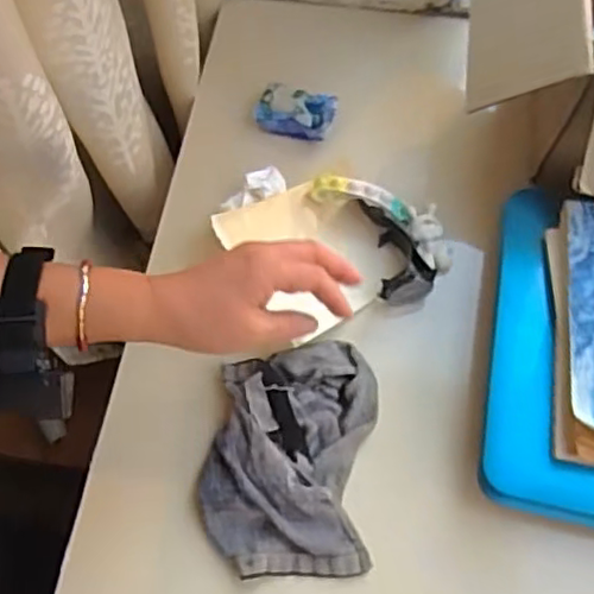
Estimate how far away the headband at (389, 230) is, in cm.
66.6
